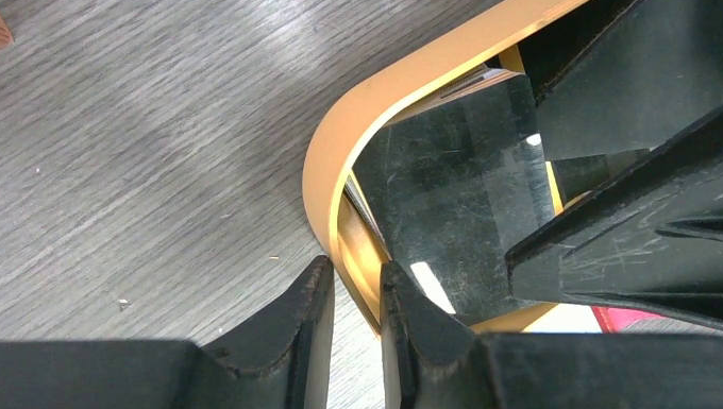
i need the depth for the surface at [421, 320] approximately 90 millimetres
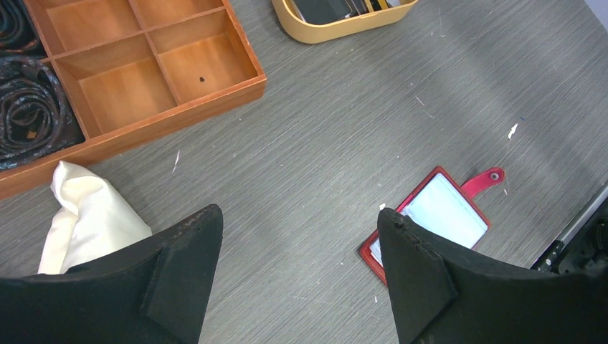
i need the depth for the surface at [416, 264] approximately 97 millimetres
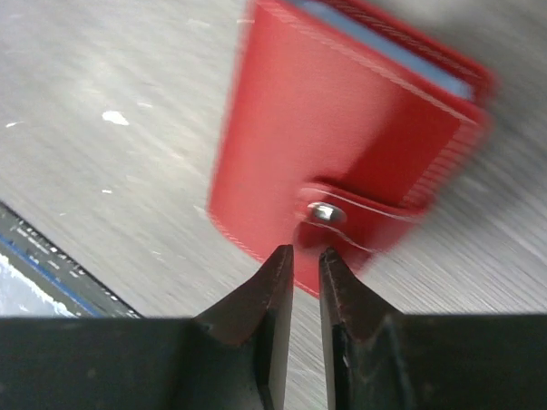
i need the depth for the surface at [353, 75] approximately 102 millimetres
